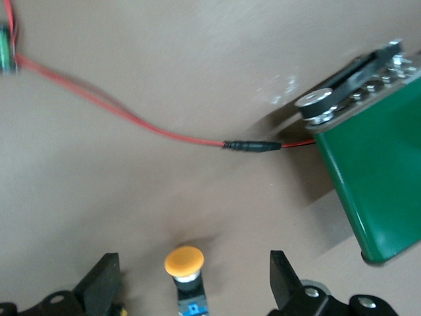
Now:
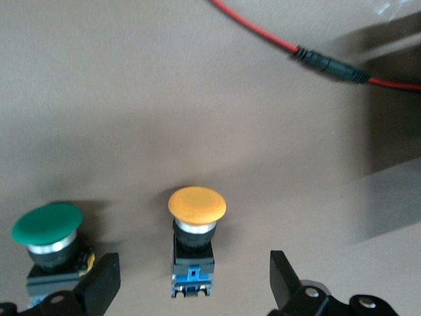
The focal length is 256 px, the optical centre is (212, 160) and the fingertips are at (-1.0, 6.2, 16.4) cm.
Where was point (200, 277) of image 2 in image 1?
[199, 309]
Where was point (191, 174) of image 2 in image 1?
[178, 239]
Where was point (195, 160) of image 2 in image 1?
[178, 229]
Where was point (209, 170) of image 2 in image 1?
[190, 232]
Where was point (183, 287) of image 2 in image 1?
out of view
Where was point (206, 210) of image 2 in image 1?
[191, 264]
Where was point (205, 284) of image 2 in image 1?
[204, 313]
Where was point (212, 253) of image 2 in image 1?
[203, 291]
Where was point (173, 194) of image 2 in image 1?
[167, 259]
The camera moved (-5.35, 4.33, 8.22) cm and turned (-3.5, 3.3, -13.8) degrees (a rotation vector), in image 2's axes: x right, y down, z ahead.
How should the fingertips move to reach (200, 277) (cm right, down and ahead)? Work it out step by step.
Same point in image 1: (199, 309)
Lens distortion: small
Without the rotation = (199, 309) rotated by (3.5, -3.3, 13.8) degrees = (152, 281)
Shift in x = 152 − 200 = -48 px
Pixels from centre = 152 − 212 = -60 px
Depth = (focal length × move right − pixels from centre × move ahead) ÷ shift = (256 × (-5.35) − (-60) × 8.22) ÷ (-48) = (-1369.6 − (-493.2)) ÷ (-48) = -876.4 ÷ (-48) = 18.3 cm
Right of the camera = (x − centre x) × depth ÷ focal length = (200 − 212) × 18.3 ÷ 256 = -0.9 cm
Down from the camera = (y − centre y) × depth ÷ focal length = (277 − 160) × 18.3 ÷ 256 = 8.4 cm
From the fingertips = (right, down, depth) − fingertips = (-0.9, 8.4, 18.3) − (-1.0, 6.2, 16.4) = (0.1, 2.2, 1.9) cm
Would closing now pinch that exact spot? no
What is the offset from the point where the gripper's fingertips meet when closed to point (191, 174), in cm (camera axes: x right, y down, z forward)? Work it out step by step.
Same point in image 1: (178, 239)
Lens distortion: small
Without the rotation = (178, 239) rotated by (3.5, -3.3, 13.8) degrees = (148, 211)
Shift in x = 148 − 191 = -43 px
Pixels from centre = 148 − 212 = -64 px
Depth = (focal length × move right − pixels from centre × move ahead) ÷ shift = (256 × (-5.35) − (-64) × 8.22) ÷ (-43) = (-1369.6 − (-526.08)) ÷ (-43) = -843.52 ÷ (-43) = 19.6 cm
Right of the camera = (x − centre x) × depth ÷ focal length = (191 − 212) × 19.6 ÷ 256 = -1.6 cm
Down from the camera = (y − centre y) × depth ÷ focal length = (174 − 160) × 19.6 ÷ 256 = 1.1 cm
From the fingertips = (right, down, depth) − fingertips = (-1.6, 1.1, 19.6) − (-1.0, 6.2, 16.4) = (-0.6, -5.1, 3.2) cm
Would closing now pinch that exact spot? no
